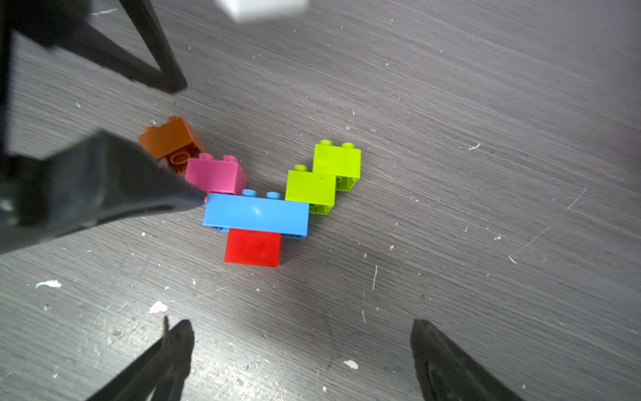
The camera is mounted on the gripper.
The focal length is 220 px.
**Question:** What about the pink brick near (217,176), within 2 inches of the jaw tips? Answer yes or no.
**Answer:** No.

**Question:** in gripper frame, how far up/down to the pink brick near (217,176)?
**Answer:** Up: 1.6 inches.

